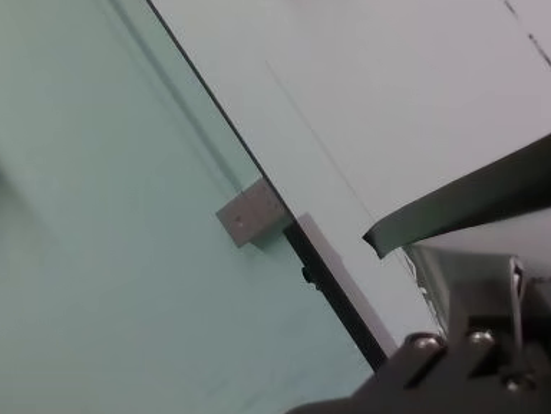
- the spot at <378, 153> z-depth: 35.0 cm
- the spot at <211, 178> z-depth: 168.3 cm
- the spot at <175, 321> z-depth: 182.4 cm
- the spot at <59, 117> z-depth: 183.0 cm
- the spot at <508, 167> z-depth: 22.1 cm
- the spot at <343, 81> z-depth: 32.6 cm
